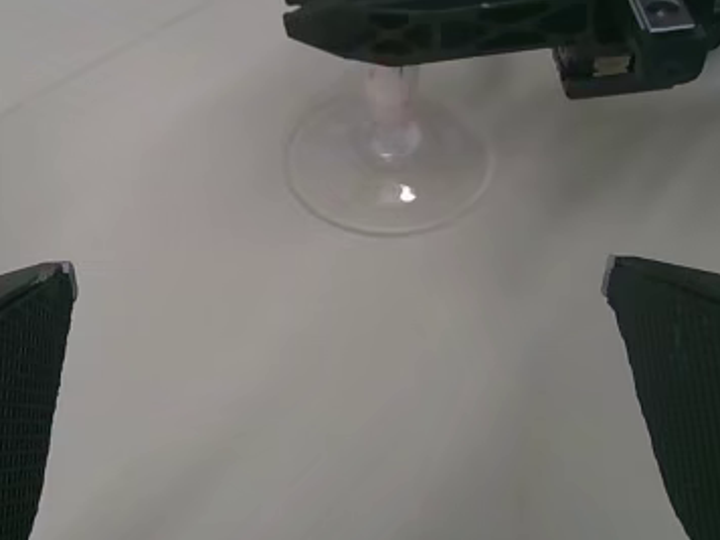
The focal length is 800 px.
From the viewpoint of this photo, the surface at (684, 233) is 9 inches away.
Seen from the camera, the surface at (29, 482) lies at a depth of 3 inches.
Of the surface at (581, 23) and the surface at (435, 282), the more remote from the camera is the surface at (435, 282).
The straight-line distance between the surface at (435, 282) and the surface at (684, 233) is 3 inches.
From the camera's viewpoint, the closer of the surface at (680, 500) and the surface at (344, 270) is the surface at (680, 500).
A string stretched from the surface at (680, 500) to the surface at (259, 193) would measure 7 inches.
